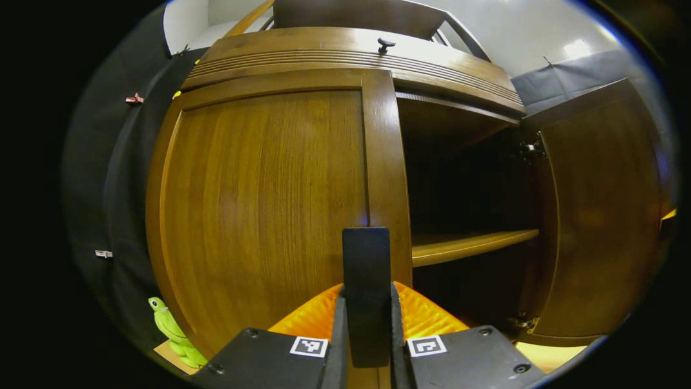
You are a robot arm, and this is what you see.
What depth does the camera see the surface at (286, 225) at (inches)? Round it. Maybe 6 in.
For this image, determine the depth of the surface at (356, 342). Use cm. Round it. Close to 10 cm.
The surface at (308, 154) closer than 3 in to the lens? No.
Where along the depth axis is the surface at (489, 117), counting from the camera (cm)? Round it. 25 cm.
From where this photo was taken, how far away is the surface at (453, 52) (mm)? It's 250 mm away.
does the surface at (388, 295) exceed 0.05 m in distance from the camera Yes.
